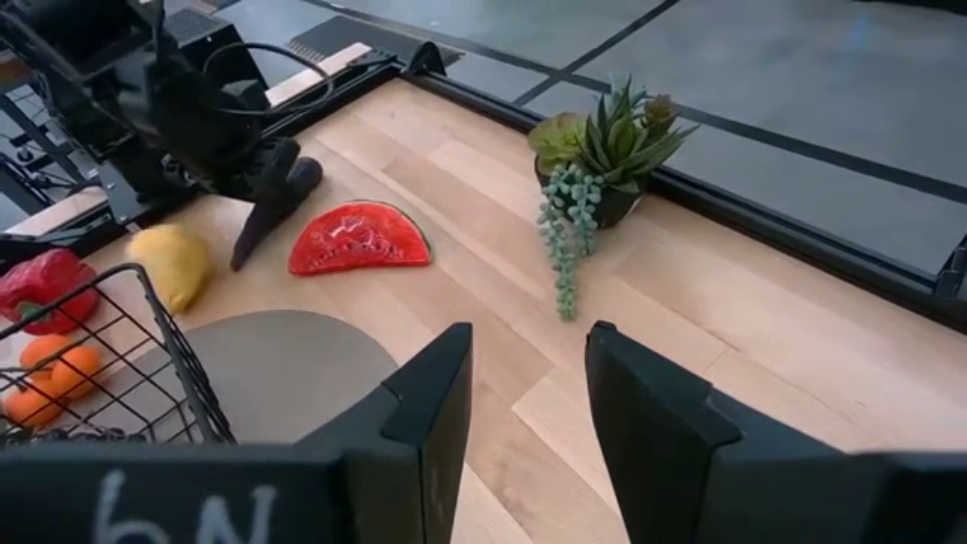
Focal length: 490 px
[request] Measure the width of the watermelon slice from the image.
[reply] I'd put it at 0.068 metres.
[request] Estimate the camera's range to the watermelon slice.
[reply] It's about 0.483 metres away.
